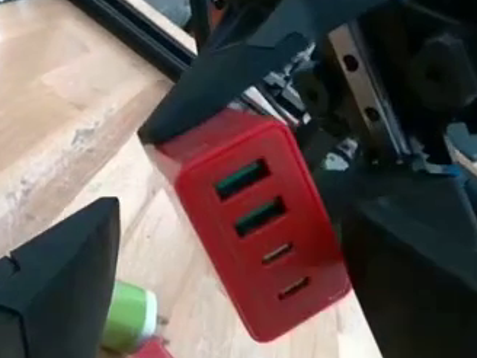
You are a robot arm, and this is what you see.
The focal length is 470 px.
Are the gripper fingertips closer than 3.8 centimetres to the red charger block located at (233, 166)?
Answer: Yep.
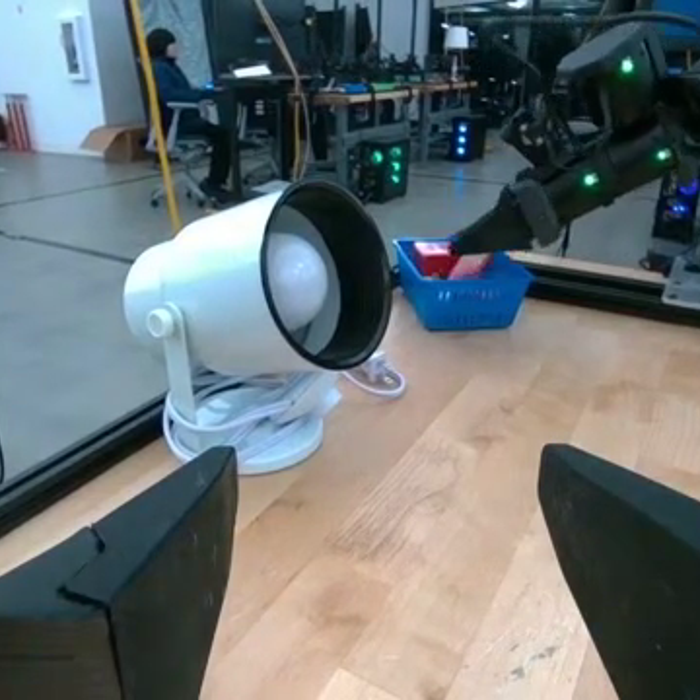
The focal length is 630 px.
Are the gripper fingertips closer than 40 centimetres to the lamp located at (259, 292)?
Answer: Yep.
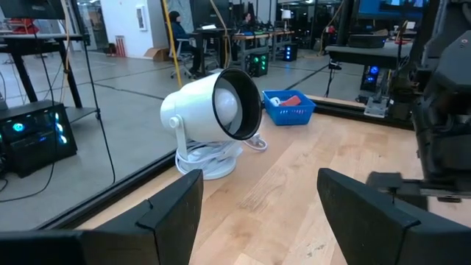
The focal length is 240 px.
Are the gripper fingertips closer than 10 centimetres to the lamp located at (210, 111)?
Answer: Nope.
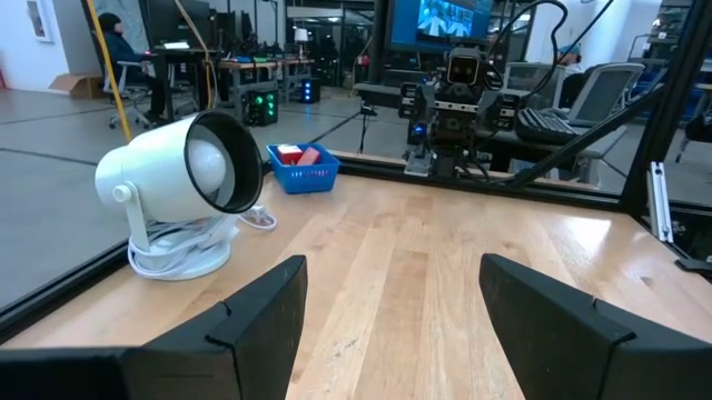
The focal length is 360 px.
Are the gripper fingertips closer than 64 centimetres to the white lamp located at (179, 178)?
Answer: Yep.
